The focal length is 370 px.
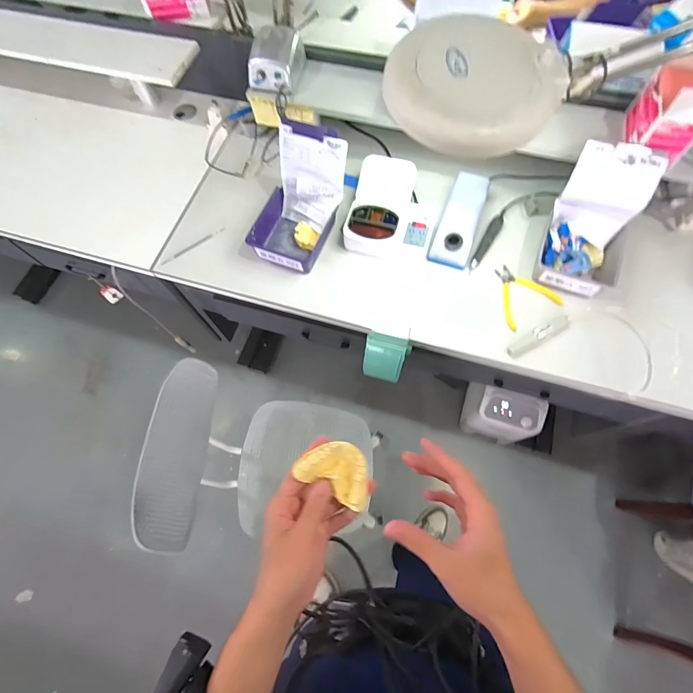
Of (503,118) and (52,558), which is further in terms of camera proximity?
(52,558)

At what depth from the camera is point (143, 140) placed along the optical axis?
125.0cm

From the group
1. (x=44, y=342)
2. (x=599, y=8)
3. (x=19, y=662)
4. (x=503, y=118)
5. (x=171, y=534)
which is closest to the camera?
(x=503, y=118)

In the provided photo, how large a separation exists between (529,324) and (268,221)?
622 mm

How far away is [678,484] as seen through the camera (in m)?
1.467

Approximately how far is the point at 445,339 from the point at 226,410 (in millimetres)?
1136

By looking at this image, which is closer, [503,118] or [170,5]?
[503,118]

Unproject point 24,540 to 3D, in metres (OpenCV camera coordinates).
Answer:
(-1.218, 0.733, 1.405)

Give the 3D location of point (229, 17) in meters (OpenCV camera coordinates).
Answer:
(-0.314, -0.886, 1.003)

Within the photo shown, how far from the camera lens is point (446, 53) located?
0.477 meters

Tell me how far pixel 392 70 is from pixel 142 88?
892 millimetres

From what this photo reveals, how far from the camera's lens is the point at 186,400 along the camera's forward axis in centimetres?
84.1

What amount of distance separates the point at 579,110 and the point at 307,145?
2.054ft

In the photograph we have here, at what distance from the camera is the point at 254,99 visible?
2.852 feet

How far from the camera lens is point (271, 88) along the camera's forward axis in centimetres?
83.8

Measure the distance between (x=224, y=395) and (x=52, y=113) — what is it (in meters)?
1.081

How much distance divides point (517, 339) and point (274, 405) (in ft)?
2.242

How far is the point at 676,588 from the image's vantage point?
131.9cm

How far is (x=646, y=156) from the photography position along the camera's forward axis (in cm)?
70.3

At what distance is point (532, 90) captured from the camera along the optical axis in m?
0.467

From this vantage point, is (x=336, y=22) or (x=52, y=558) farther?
(x=52, y=558)

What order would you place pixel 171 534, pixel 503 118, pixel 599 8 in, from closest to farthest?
pixel 503 118 < pixel 171 534 < pixel 599 8

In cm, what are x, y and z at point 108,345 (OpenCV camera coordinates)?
(-105.3, -0.4, 164.6)
